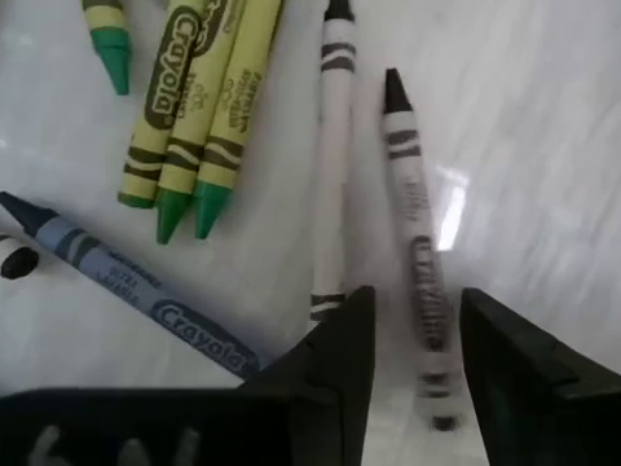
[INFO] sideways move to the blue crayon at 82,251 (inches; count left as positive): +3.1
